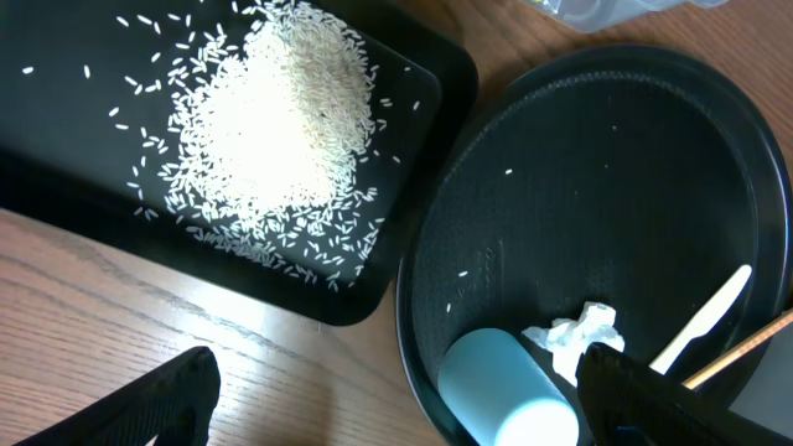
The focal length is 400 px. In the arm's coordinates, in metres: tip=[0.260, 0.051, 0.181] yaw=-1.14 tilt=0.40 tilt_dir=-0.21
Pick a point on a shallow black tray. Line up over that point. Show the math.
Shallow black tray: at (639, 203)
Going straight down, the gripper lands at: (331, 234)
Gap right in the image: about 0.252 m
Gap up in the image: about 0.019 m
Image right, in the arm's axes = (cos(yaw), sin(yaw)) = (cos(-1.14), sin(-1.14)) = (0.418, -0.909)
Image up, in the arm's axes = (-sin(yaw), cos(yaw)) = (0.909, 0.418)
Move = gap right * image right + gap up * image up = 0.252 * (0.418, -0.909) + 0.019 * (0.909, 0.418) = (0.123, -0.221) m
Goal = tip + move = (0.260, 0.051) + (0.123, -0.221) = (0.383, -0.170) m
Distance to move = sqrt(0.123^2 + (-0.221)^2) = 0.253 m
Already lined up (within 0.02 m)? 0.253 >= 0.02, so no
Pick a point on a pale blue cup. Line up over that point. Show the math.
Pale blue cup: at (511, 408)
Going straight down, the gripper lands at: (331, 234)
Gap right in the image: about 0.098 m
Gap up in the image: about -0.094 m
Image right, in the arm's axes = (cos(yaw), sin(yaw)) = (cos(-1.14), sin(-1.14)) = (0.418, -0.909)
Image up, in the arm's axes = (-sin(yaw), cos(yaw)) = (0.909, 0.418)
Move = gap right * image right + gap up * image up = 0.098 * (0.418, -0.909) + (-0.094) * (0.909, 0.418) = (-0.044, -0.128) m
Goal = tip + move = (0.260, 0.051) + (-0.044, -0.128) = (0.216, -0.077) m
Distance to move = sqrt((-0.044)^2 + (-0.128)^2) = 0.135 m
Already lined up (within 0.02 m)? 0.135 >= 0.02, so no
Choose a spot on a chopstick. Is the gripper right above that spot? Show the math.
Chopstick: at (772, 328)
Going straight down, the gripper lands at: (331, 234)
Gap right in the image: about 0.387 m
Gap up in the image: about -0.093 m
Image right, in the arm's axes = (cos(yaw), sin(yaw)) = (cos(-1.14), sin(-1.14)) = (0.418, -0.909)
Image up, in the arm's axes = (-sin(yaw), cos(yaw)) = (0.909, 0.418)
Move = gap right * image right + gap up * image up = 0.387 * (0.418, -0.909) + (-0.093) * (0.909, 0.418) = (0.077, -0.391) m
Goal = tip + move = (0.260, 0.051) + (0.077, -0.391) = (0.337, -0.340) m
Distance to move = sqrt(0.077^2 + (-0.391)^2) = 0.399 m
Lined up (within 0.02 m)? 0.399 >= 0.02, so no
